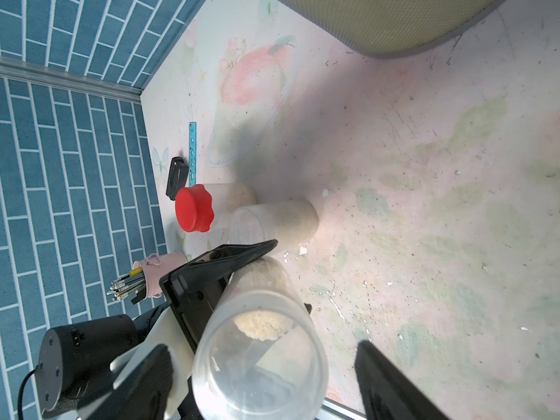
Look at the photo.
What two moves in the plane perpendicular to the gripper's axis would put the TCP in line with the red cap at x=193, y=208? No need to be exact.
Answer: 10 centimeters to the left, then 6 centimeters down
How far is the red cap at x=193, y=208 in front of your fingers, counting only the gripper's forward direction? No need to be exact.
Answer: around 26 centimeters
